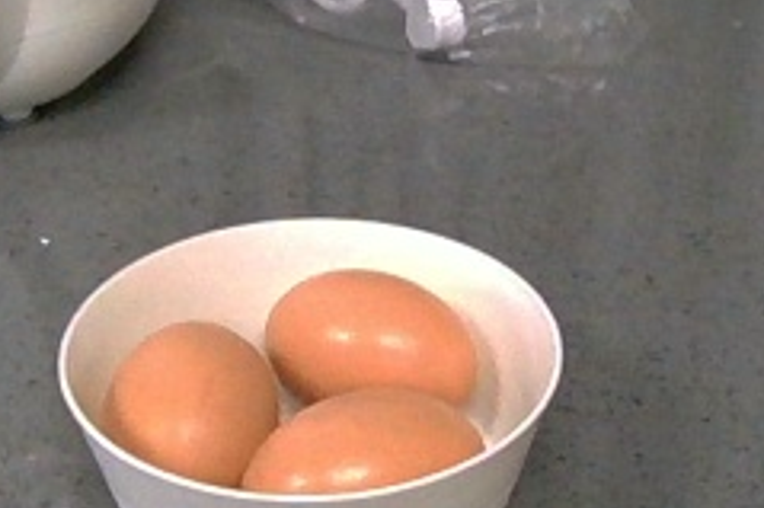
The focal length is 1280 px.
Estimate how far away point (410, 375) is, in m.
0.32
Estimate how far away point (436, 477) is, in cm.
26.6
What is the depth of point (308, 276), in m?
0.35
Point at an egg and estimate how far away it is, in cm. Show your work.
Pixel: (193, 404)
Opposite edges: (123, 362), (266, 434)
Apparent size = √((266 − 123)² + (434 − 362)²) = 160 px
True size ≈ 4.0 cm
Depth = focal length × true size / apparent size = 1280 × 4.0 / 160 = 32.0 cm
